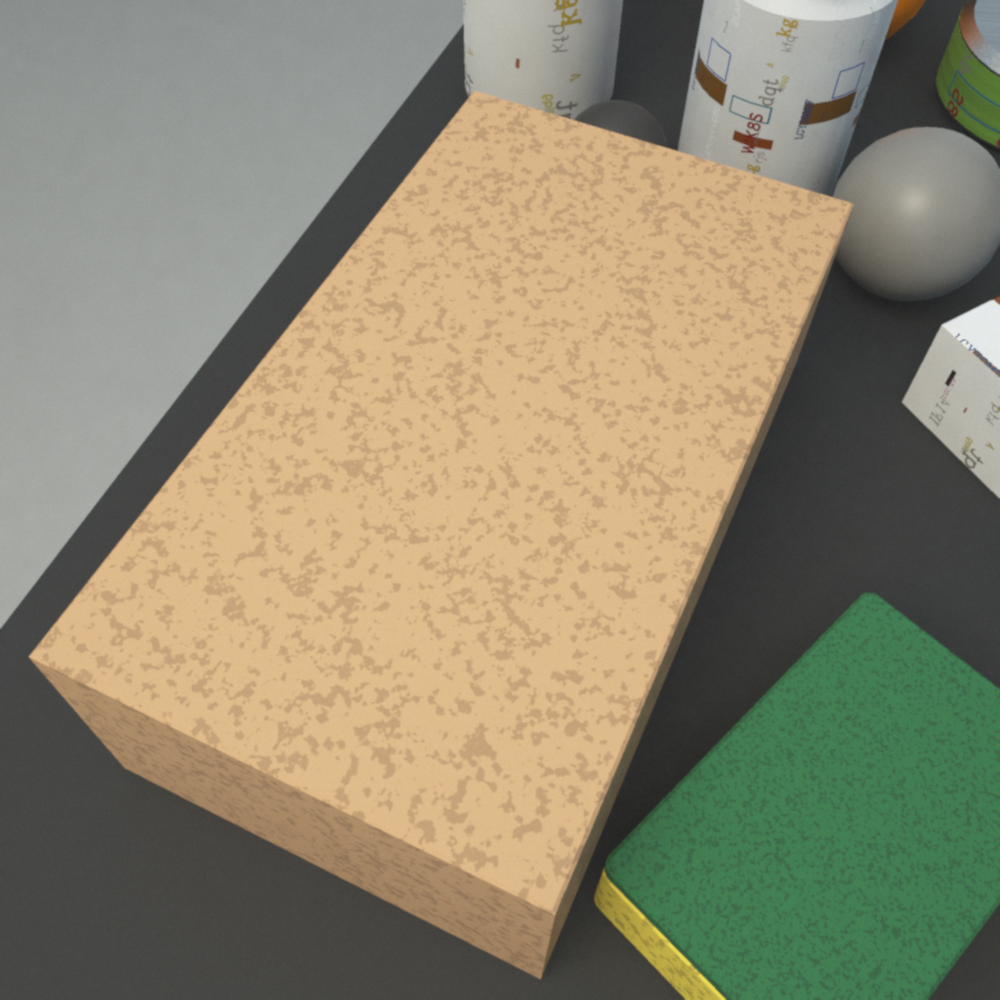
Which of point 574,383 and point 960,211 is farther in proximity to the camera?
point 960,211

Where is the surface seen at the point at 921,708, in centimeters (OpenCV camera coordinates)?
(10.1, 5.0, 25.1)

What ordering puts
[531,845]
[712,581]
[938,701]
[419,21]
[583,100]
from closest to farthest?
[531,845]
[938,701]
[712,581]
[583,100]
[419,21]

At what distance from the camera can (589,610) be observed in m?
0.225

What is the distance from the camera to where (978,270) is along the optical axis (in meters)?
0.345

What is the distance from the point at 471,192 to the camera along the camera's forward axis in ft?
0.980

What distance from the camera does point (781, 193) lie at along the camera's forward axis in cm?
29.9

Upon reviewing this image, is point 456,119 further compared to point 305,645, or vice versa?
point 456,119

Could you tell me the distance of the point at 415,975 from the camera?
25.0 centimetres

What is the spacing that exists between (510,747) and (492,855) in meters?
0.021

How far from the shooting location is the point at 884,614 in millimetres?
265

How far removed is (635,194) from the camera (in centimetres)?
29.9

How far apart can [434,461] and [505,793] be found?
8.1 cm

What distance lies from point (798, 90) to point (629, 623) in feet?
0.671

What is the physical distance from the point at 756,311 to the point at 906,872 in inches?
5.50

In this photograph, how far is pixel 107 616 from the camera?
0.224m

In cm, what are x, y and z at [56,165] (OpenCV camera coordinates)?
(-72.7, -54.9, 172.1)
